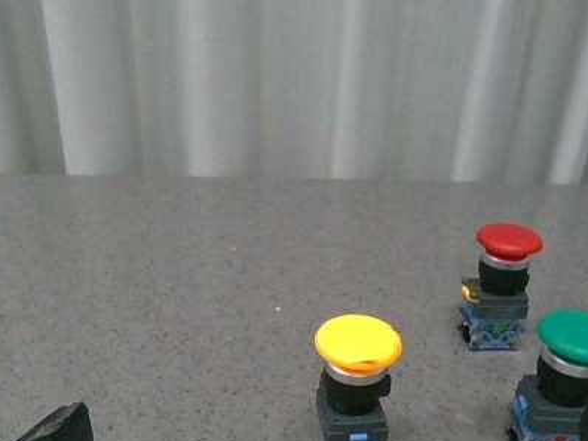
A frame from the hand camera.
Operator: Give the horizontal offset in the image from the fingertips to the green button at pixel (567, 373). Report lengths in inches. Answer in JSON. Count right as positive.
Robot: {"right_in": 4.9}
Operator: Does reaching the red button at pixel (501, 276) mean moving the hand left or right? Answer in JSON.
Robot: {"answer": "right"}
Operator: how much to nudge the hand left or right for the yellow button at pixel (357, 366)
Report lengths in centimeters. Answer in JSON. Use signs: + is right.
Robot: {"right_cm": 2.8}
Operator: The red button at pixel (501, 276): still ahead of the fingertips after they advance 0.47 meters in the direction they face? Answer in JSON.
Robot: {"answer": false}
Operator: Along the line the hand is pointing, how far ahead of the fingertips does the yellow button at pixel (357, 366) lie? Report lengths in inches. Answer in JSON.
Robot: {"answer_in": 4.9}
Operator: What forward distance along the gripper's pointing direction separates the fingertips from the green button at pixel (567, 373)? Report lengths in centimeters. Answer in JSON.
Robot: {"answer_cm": 13.4}
